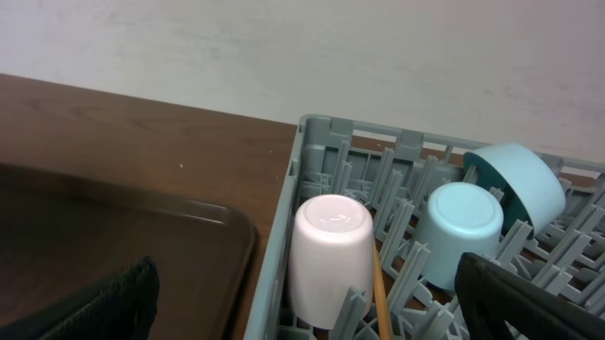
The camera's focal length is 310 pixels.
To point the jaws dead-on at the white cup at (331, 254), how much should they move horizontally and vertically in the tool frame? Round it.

Shift 2 cm to the right and 6 cm down.

